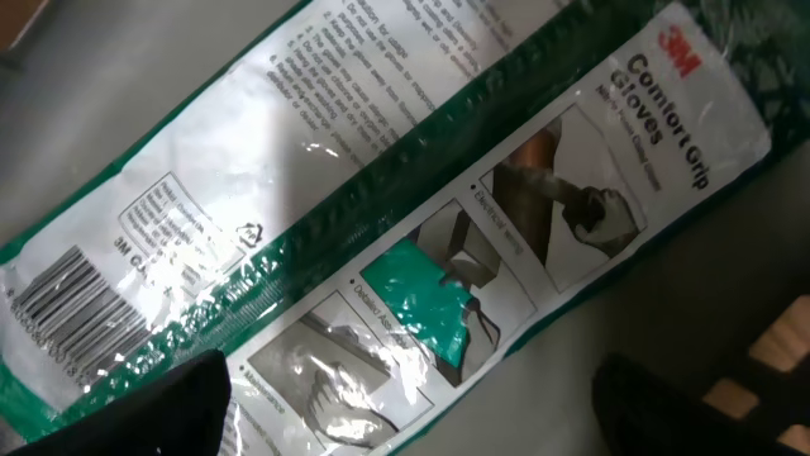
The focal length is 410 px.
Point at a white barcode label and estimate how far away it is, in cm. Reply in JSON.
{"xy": [80, 321], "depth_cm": 13.2}
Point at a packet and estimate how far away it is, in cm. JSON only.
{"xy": [299, 252], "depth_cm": 13.1}
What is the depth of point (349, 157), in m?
0.129
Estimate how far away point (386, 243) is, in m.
0.132
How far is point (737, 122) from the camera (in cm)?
13.4
